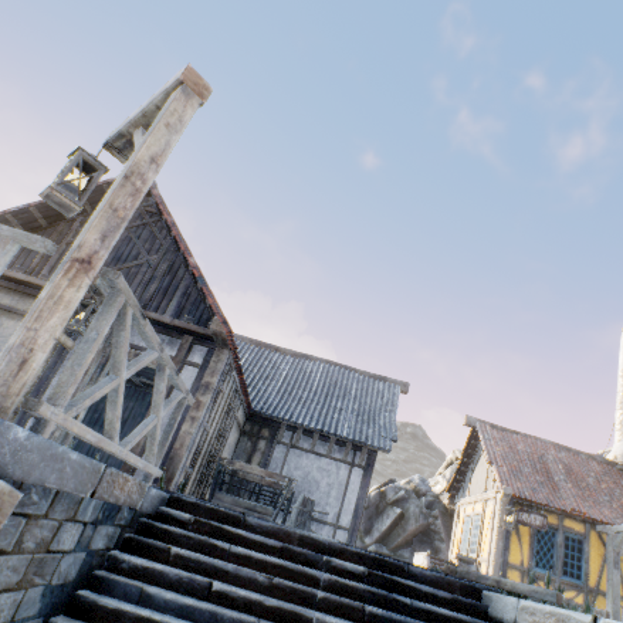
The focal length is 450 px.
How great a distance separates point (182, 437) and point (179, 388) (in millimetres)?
3540

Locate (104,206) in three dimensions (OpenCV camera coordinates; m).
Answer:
(-1.38, -0.69, 3.22)

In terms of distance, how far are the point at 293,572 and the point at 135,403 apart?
10.5 metres

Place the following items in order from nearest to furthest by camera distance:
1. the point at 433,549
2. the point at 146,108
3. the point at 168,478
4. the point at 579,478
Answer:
the point at 146,108
the point at 168,478
the point at 579,478
the point at 433,549

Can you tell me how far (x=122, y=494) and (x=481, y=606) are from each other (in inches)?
177

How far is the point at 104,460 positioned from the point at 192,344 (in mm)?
6786

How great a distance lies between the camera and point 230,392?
415 inches

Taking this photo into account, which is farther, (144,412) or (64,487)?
(144,412)

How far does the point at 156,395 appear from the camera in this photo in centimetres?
484

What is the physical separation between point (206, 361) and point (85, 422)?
7257 millimetres

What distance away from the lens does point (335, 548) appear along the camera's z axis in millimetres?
5826

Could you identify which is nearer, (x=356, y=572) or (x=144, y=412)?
(x=356, y=572)

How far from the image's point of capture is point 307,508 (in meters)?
11.6

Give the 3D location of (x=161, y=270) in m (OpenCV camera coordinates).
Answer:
(-3.08, -0.80, 9.74)

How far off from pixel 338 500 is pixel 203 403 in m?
6.32

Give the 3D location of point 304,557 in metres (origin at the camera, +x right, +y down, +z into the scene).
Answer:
(-0.08, 3.11, 5.55)

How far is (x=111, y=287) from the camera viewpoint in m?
3.44

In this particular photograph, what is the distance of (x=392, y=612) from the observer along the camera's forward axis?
5086 mm

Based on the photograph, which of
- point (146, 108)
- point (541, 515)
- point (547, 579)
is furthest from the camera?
point (541, 515)

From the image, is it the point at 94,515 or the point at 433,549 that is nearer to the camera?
the point at 94,515

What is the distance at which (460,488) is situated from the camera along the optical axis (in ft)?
56.5

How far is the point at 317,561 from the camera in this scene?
5.53m

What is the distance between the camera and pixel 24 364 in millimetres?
2749
